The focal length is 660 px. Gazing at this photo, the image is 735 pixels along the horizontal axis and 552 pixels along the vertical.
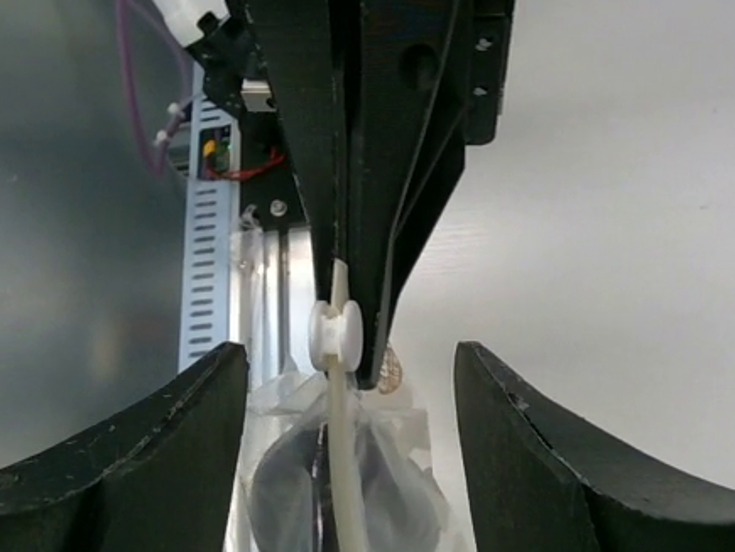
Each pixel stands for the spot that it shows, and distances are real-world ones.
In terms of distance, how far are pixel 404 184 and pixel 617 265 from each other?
1.241 feet

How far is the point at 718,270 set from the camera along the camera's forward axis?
475 mm

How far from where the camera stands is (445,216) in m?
0.52

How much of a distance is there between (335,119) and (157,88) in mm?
523

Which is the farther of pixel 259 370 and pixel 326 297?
pixel 259 370

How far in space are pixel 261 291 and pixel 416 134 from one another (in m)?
0.39

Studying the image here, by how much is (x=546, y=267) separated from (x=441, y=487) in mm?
177

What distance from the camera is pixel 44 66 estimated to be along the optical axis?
64.6 centimetres

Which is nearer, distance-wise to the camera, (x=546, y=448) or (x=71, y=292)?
(x=546, y=448)

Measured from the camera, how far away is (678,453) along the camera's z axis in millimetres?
437

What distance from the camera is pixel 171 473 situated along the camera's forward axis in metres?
0.09

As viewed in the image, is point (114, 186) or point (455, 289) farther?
point (114, 186)

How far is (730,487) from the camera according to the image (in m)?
0.42

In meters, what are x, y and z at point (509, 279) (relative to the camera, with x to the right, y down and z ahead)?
(0.106, 0.002, 0.497)

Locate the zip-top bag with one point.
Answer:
[408, 438]

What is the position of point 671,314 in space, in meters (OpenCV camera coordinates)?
(0.216, 0.027, 0.469)

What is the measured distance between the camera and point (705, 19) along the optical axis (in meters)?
0.55

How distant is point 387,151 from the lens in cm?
14.9
